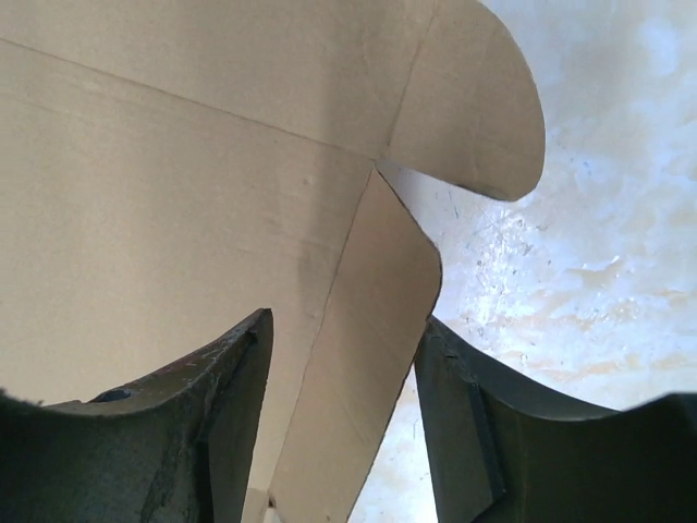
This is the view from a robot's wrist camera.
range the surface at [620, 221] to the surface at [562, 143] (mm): 50
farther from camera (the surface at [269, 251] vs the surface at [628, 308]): surface at [628, 308]
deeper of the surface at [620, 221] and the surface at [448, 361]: surface at [620, 221]
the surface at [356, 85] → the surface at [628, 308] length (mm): 185
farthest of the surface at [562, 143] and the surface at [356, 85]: surface at [562, 143]
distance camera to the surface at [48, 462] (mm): 43
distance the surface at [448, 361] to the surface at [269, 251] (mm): 101
